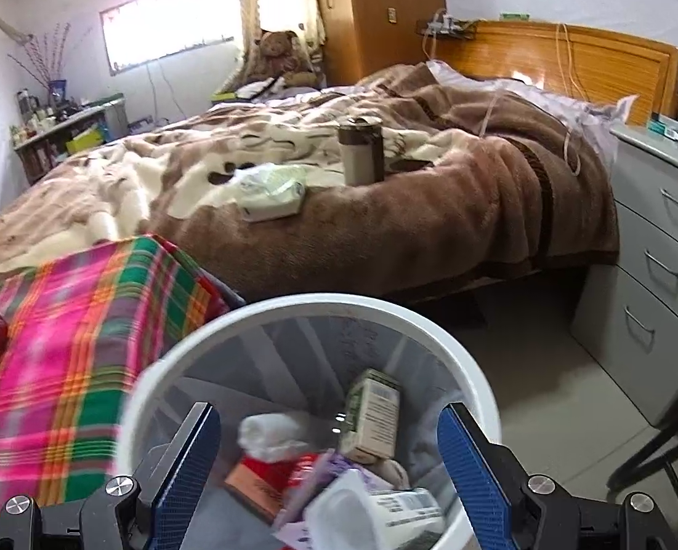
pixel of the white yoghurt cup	(354, 528)
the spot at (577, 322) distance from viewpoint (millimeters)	852
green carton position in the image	(374, 418)
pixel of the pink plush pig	Can't see any pink plush pig.
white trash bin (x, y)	(309, 306)
